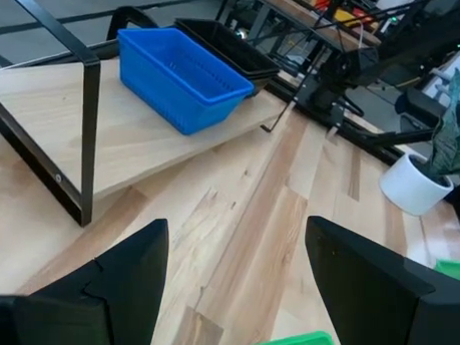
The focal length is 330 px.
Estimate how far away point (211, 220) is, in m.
0.387
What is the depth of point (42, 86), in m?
0.359
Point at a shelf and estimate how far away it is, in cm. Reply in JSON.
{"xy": [133, 132], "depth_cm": 36.9}
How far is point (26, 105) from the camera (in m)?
0.329
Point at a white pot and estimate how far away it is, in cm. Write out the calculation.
Position in the image: (413, 183)
Opposite edges: (394, 164), (434, 204)
Size in the image = √((434 − 394)² + (204 − 164)²) = 57 px
Actual size ≈ 9.9 cm
Distance from the camera = focal length × actual size ÷ size in the image = 330 × 9.9 ÷ 57 = 57.3 cm
